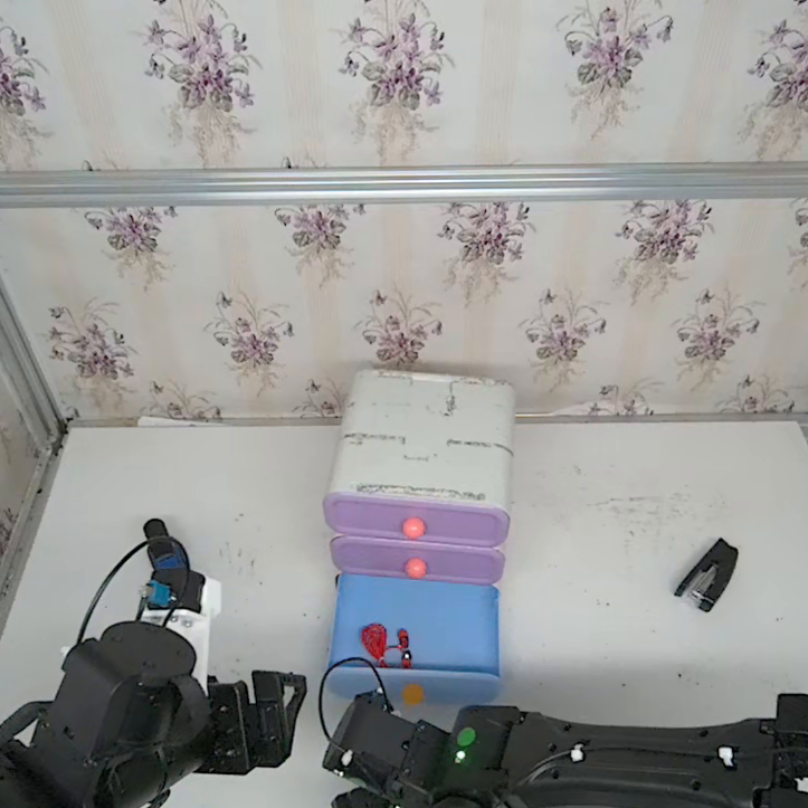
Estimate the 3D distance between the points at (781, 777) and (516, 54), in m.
0.769
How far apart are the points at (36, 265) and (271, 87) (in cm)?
39.8
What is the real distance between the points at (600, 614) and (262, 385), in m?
0.592
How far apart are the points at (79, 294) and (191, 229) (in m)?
0.188
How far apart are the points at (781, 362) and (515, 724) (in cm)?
85.4
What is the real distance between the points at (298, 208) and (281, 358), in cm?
23.9
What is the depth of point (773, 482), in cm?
118.7
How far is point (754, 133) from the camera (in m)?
0.952
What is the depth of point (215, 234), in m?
1.037
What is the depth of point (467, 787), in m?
0.569
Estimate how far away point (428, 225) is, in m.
1.033
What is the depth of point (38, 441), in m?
1.245
